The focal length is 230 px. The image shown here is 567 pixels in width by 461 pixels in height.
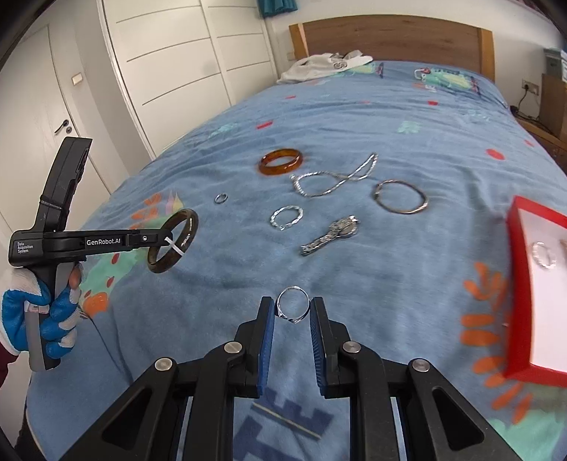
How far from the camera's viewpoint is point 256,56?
1.511m

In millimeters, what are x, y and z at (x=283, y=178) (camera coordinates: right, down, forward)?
(0, -79, 337)

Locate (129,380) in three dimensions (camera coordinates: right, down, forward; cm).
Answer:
(-17.0, 15.7, 16.4)

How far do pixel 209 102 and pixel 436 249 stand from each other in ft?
5.148

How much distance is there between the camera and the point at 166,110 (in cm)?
107.1

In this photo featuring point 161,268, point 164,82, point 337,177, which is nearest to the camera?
point 161,268

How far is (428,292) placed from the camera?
0.156m

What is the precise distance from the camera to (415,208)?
23.1 cm

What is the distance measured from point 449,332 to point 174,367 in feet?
0.600

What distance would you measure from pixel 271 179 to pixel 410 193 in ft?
0.664

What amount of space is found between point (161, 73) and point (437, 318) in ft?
4.973

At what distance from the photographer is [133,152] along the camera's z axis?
3.788ft

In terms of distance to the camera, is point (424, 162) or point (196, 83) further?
point (196, 83)

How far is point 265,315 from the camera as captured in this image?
9.8 centimetres

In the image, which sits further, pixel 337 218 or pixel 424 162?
pixel 424 162

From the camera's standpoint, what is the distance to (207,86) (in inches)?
49.05

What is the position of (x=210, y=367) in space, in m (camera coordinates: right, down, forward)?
(-0.024, 0.043, 0.061)

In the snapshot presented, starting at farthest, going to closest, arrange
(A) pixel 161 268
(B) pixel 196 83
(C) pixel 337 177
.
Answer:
1. (B) pixel 196 83
2. (C) pixel 337 177
3. (A) pixel 161 268

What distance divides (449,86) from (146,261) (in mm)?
1400

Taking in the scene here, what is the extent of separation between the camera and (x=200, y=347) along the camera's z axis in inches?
7.02

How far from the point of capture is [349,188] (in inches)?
11.12

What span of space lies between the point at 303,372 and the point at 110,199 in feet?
2.665

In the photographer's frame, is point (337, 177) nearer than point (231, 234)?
No
